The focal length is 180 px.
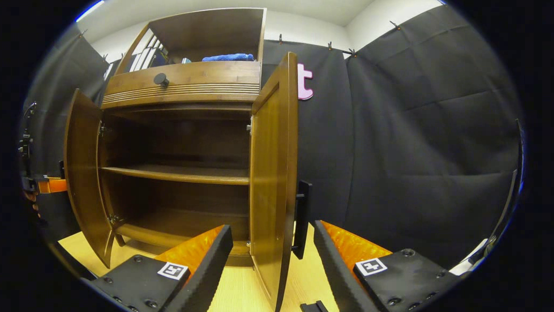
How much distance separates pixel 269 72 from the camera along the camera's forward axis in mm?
986

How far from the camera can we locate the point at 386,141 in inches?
32.13

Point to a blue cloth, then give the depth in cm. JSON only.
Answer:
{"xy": [227, 57], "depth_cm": 45.8}

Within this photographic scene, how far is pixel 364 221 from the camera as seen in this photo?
87.9 centimetres

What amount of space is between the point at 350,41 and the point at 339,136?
1.767 metres

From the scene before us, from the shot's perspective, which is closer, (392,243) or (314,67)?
(392,243)

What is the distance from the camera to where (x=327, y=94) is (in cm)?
104.3

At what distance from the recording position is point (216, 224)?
2.220 feet

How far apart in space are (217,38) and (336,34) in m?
1.813

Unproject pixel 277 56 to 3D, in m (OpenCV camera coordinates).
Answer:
(0.014, -0.783, 1.002)

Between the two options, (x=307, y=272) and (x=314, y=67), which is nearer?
(x=307, y=272)

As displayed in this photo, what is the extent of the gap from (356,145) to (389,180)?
1.189 ft

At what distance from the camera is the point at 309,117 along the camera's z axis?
102.9cm

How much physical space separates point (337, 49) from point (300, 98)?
0.668 meters

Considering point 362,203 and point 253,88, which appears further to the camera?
point 362,203

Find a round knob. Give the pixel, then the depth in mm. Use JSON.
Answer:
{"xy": [161, 80], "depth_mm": 343}

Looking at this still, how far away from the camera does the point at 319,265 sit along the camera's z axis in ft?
1.709

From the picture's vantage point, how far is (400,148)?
72.3cm

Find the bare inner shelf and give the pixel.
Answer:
(177, 172)

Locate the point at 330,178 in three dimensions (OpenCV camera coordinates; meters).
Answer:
(0.341, 0.160, 1.038)

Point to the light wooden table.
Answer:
(246, 298)
